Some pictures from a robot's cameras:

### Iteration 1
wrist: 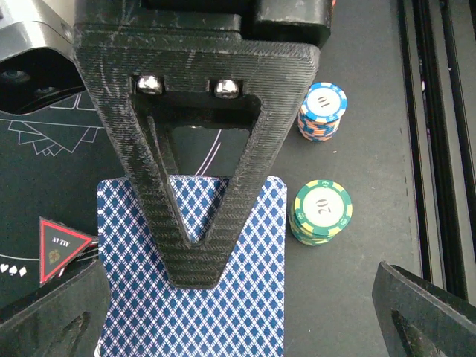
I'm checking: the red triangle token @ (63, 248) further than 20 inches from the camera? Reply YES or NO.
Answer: NO
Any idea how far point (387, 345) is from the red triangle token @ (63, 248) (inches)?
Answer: Approximately 11.4 inches.

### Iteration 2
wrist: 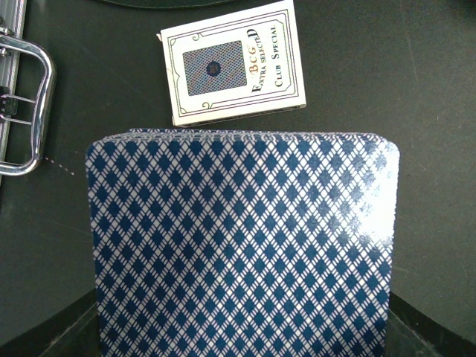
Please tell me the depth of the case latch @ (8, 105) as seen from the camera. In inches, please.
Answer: It's about 9.1 inches away.
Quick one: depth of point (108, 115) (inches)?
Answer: Roughly 9.0 inches.

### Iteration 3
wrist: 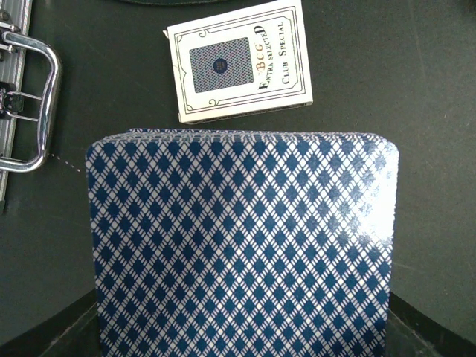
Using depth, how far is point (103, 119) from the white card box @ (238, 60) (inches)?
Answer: Around 4.7 inches, point to point.
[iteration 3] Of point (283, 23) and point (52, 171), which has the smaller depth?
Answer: Point (283, 23), by the look of it.

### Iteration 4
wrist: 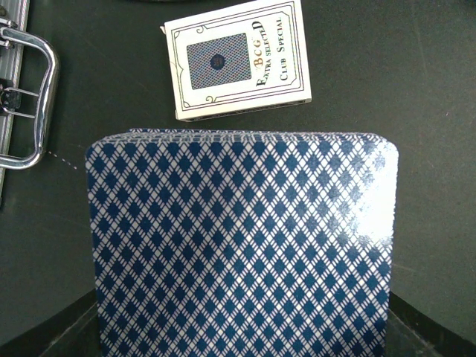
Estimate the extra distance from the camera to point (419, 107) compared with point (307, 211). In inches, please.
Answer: 4.7 inches, approximately.
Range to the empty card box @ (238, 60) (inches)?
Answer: Roughly 7.2 inches from the viewpoint.
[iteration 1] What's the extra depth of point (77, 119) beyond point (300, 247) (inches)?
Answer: 2.5 inches, approximately.

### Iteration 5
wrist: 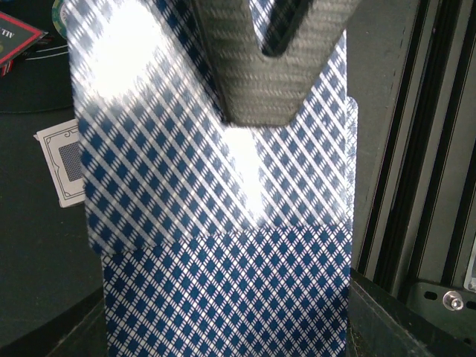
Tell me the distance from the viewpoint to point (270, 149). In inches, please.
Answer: It's about 2.6 inches away.
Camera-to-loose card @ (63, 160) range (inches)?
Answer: That's 9.1 inches.
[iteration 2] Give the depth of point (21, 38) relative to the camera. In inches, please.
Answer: Depth: 9.2 inches.

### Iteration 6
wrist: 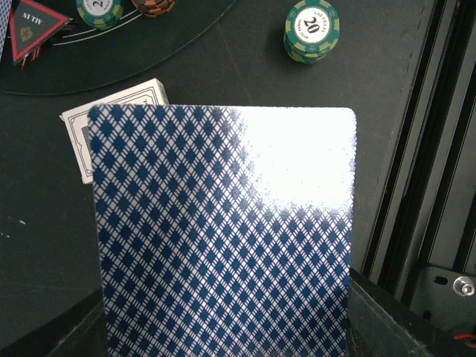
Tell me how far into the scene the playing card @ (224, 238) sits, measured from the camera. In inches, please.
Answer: Somewhere near 2.8 inches.
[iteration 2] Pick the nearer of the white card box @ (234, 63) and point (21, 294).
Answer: The white card box @ (234, 63) sits closer.
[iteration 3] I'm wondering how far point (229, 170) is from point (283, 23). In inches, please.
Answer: My estimate is 6.1 inches.
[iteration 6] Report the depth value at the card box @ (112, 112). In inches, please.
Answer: 2.5 inches from the camera.
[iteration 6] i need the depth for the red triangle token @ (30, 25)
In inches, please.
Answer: About 10.0 inches from the camera.
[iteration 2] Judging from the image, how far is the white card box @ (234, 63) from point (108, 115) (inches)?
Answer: Approximately 4.4 inches.
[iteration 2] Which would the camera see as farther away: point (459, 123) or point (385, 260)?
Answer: Point (459, 123) sits farther back.
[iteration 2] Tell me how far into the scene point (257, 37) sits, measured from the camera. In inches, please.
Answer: Its depth is about 7.2 inches.
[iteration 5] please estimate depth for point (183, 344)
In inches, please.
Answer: I'd say 2.8 inches.
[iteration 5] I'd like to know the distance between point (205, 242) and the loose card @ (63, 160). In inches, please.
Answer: The distance is about 8.4 inches.
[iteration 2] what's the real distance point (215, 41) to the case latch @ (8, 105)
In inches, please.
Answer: The distance is about 7.0 inches.
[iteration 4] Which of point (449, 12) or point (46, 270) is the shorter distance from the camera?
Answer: That's point (449, 12).
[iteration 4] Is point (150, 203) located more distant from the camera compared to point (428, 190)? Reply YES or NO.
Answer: NO
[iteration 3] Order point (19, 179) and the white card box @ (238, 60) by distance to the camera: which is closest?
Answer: It looks like the white card box @ (238, 60) is nearer.
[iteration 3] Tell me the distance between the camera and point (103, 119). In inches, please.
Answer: Looks like 9.1 inches.
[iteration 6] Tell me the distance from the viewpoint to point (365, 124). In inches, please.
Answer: Roughly 9.7 inches from the viewpoint.
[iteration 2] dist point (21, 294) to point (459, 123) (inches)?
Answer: Somewhere around 14.7 inches.
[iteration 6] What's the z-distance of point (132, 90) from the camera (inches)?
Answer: 9.6 inches from the camera.
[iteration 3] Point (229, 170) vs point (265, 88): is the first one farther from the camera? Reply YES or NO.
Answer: NO
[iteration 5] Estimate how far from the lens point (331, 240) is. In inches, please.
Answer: Somewhere near 2.9 inches.
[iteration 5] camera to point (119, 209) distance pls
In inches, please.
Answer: It's 2.4 inches away.
